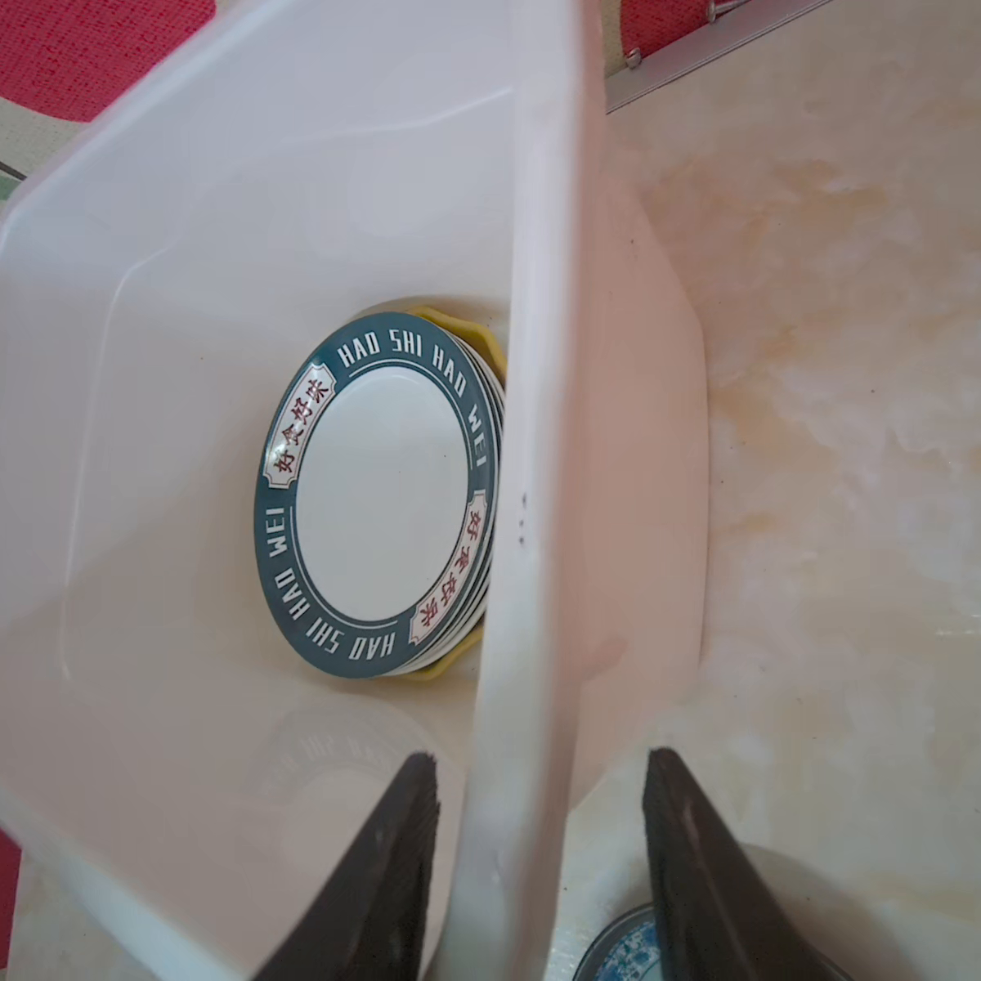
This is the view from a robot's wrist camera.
For the fingers to point straight at the plastic bin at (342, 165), how much horizontal and vertical travel is needed? Use cm. Round it. Number only. Count right and down as positive.
[-8, -9]
Estimate how far from the lens the plastic bin is. Use cm. Round it. Number only.
22
